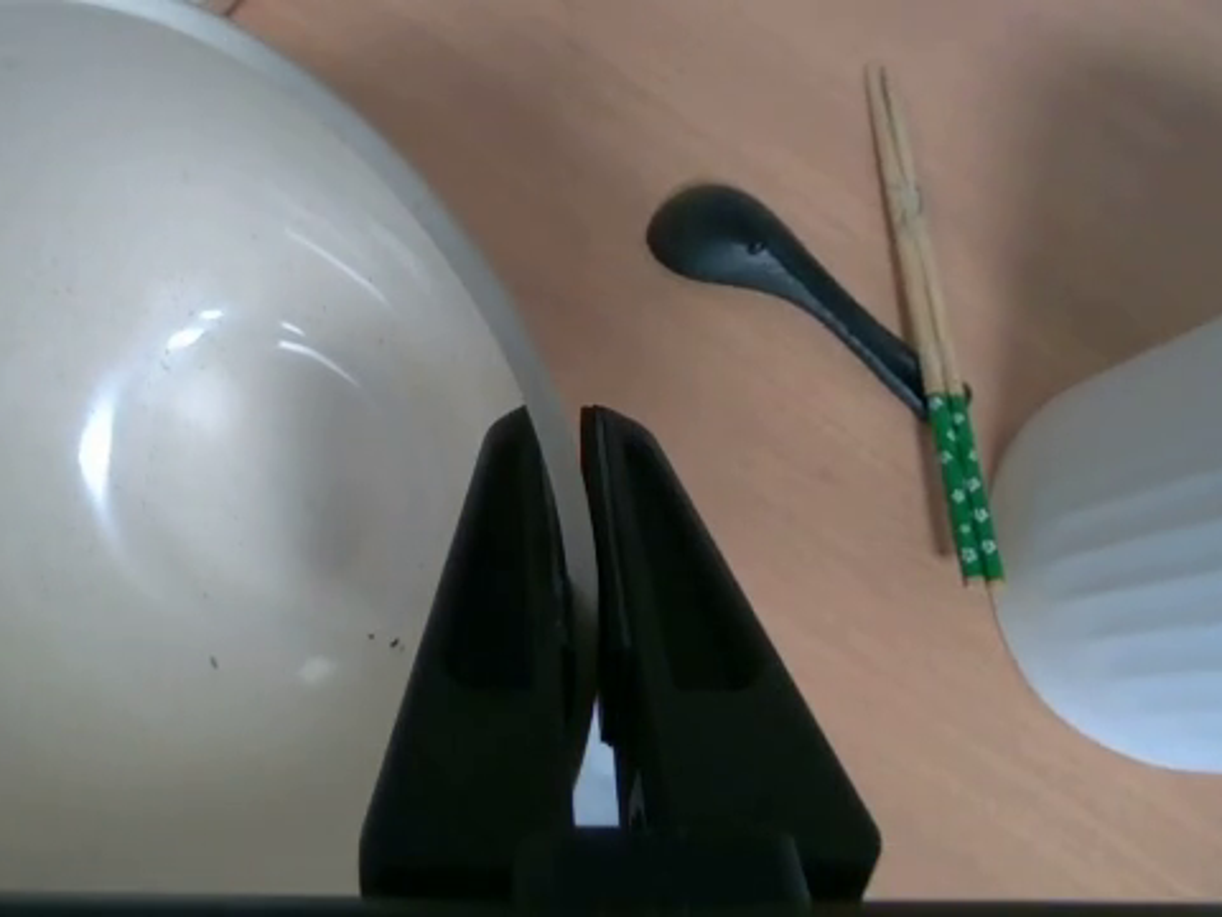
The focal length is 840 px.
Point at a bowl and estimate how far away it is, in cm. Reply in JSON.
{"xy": [77, 485], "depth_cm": 16.6}
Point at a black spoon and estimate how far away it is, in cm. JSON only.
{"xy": [777, 268], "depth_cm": 30.8}
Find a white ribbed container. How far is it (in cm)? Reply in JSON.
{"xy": [1197, 561], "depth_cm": 22.2}
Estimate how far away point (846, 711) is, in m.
0.29
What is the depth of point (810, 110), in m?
0.36
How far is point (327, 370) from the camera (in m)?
0.16
